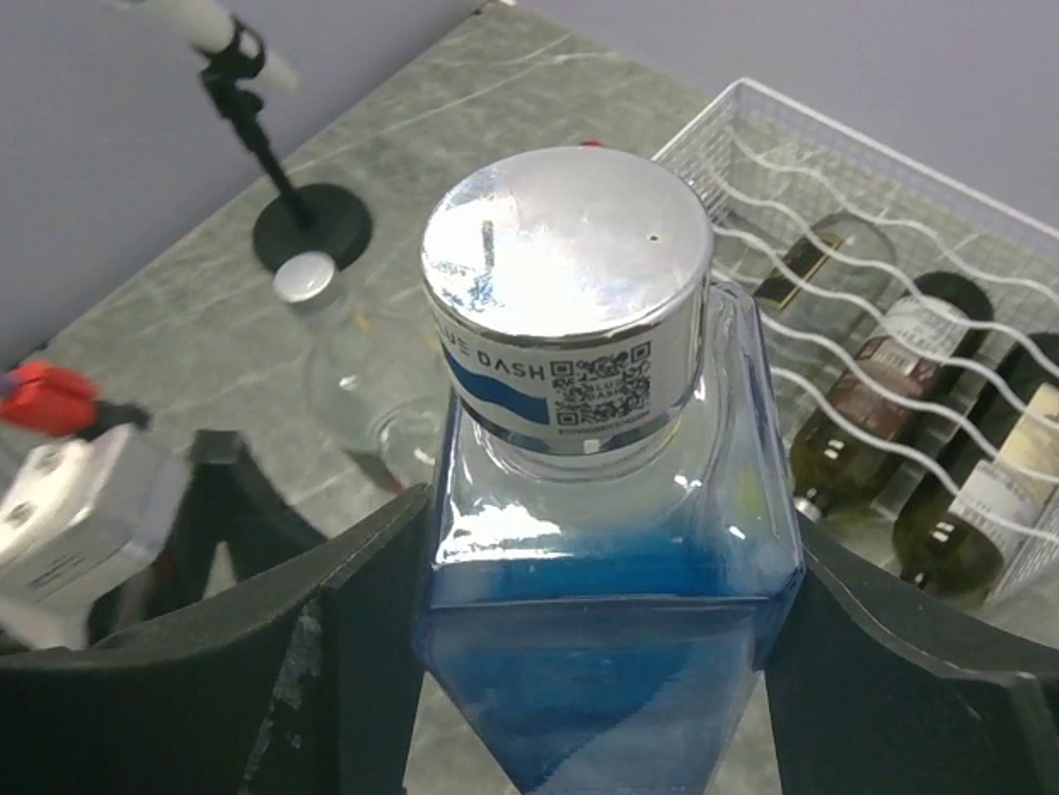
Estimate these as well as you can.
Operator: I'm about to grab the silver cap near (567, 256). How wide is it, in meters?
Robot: 0.030 m
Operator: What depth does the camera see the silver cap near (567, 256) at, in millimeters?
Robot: 81 mm
